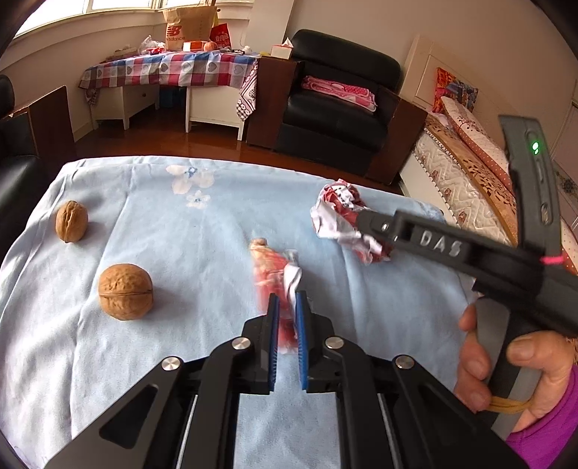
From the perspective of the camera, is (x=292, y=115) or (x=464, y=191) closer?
(x=464, y=191)

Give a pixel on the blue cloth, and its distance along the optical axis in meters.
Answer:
(175, 226), 0.174 meters

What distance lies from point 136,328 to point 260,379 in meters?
0.104

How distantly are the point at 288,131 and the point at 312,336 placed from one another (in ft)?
3.969

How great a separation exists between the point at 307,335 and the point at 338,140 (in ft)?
3.970

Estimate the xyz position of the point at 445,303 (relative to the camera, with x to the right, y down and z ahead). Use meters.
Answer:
(0.161, 0.070, 0.187)

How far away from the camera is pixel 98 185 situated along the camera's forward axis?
16.8cm

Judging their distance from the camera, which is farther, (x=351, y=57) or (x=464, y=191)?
(x=351, y=57)

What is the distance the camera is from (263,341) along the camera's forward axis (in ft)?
0.256

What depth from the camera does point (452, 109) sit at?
40.91 inches

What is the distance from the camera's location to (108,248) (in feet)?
0.470

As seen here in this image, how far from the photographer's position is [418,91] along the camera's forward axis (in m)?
1.268

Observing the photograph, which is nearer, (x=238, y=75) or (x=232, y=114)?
(x=238, y=75)

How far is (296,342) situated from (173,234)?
4.96 inches

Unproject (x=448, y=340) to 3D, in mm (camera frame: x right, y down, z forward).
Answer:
(149, 98, 158)

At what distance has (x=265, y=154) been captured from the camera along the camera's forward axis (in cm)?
123.1

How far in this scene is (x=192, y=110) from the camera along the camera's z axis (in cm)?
115.7

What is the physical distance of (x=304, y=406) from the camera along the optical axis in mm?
110
